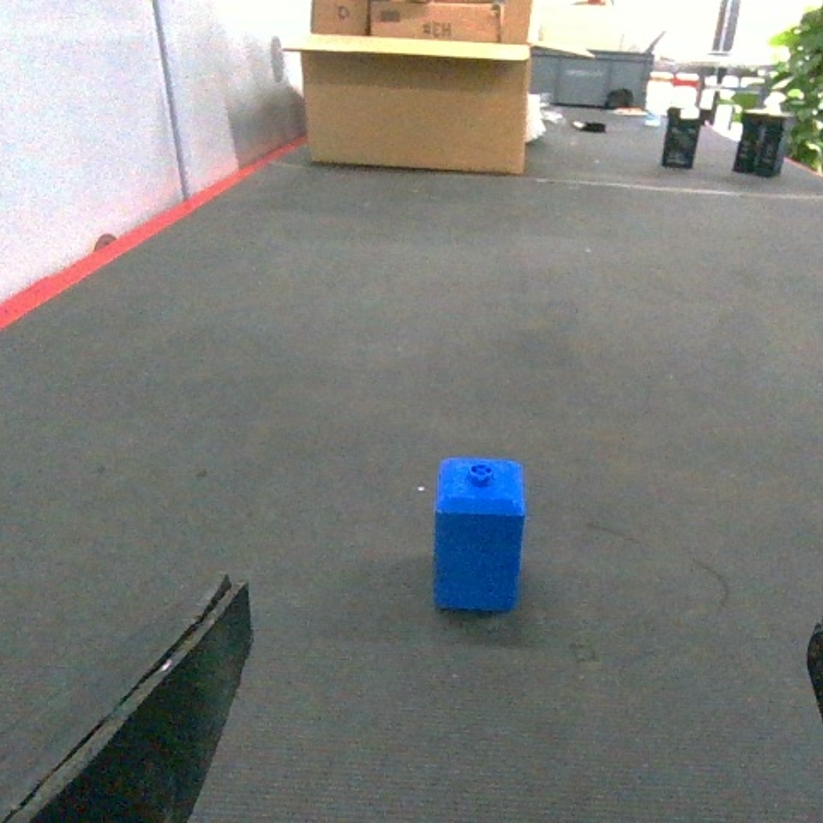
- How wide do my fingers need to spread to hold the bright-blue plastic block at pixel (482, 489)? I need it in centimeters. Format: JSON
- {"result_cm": 4.3}
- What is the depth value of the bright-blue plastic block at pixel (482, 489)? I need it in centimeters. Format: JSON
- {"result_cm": 35.4}
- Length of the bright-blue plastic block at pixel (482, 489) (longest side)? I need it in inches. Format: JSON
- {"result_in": 3.3}
